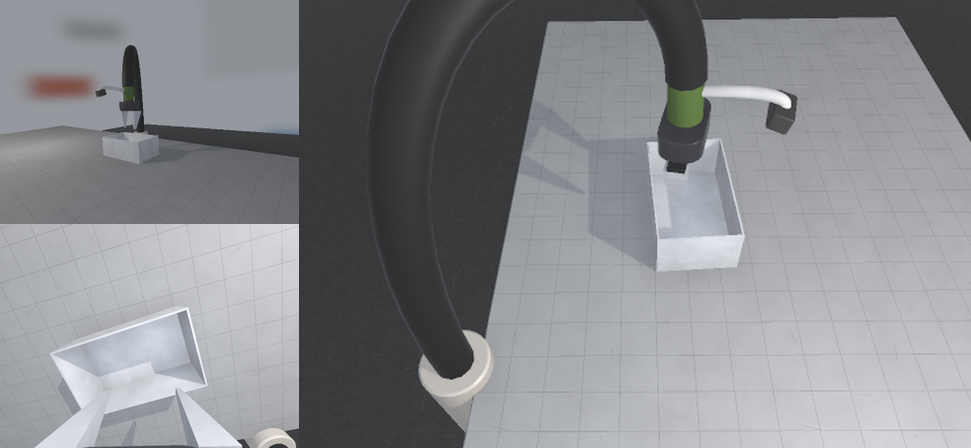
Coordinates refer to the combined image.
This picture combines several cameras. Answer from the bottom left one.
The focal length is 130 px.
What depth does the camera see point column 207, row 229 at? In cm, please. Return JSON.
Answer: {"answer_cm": 20.1}
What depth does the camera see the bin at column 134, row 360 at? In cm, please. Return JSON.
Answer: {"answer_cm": 25.6}
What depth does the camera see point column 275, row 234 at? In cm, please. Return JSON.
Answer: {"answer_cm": 20.3}
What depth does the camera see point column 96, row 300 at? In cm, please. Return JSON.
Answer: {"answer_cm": 23.0}
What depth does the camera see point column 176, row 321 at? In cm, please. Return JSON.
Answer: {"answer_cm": 23.5}
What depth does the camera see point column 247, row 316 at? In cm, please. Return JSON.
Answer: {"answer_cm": 23.6}
